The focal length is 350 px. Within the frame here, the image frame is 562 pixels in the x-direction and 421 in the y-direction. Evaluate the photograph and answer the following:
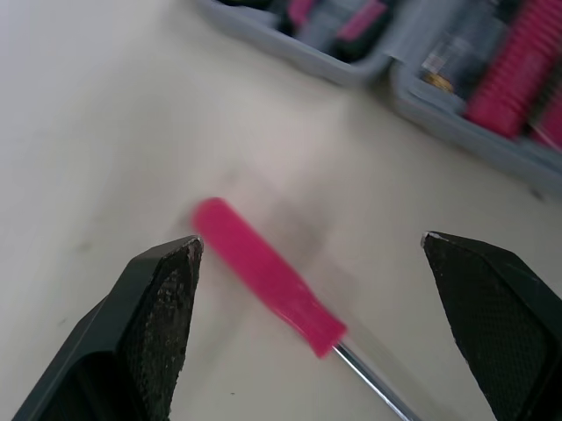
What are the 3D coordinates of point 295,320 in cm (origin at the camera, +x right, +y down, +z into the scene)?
(0.5, 4.6, 14.7)

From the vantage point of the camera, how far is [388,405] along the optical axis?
0.459 ft

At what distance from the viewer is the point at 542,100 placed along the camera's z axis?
141mm

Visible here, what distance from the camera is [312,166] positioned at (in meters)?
0.166

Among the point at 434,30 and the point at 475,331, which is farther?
the point at 434,30

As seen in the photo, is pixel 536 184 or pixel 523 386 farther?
pixel 536 184

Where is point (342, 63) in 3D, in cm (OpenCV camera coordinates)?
(2.6, -6.8, 15.7)

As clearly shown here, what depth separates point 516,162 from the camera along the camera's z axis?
146 millimetres

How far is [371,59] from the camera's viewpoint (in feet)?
0.520

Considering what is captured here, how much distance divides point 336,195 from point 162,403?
11.6 cm

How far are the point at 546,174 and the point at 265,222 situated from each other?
4.74 inches

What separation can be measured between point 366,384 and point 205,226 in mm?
97

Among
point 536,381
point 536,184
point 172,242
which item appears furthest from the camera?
point 536,184

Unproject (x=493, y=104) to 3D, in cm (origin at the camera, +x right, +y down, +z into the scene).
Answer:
(8.7, -4.5, 14.3)

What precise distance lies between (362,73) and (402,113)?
0.087ft

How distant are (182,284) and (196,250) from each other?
0.017m

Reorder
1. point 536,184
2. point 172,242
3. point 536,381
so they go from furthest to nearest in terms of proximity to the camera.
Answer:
1. point 536,184
2. point 172,242
3. point 536,381

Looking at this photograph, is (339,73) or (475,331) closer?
(475,331)

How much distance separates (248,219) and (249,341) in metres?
0.055

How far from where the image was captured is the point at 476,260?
76mm

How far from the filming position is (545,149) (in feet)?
0.460

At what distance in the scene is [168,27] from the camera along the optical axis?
18.2 centimetres

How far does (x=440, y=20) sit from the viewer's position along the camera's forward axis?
164mm
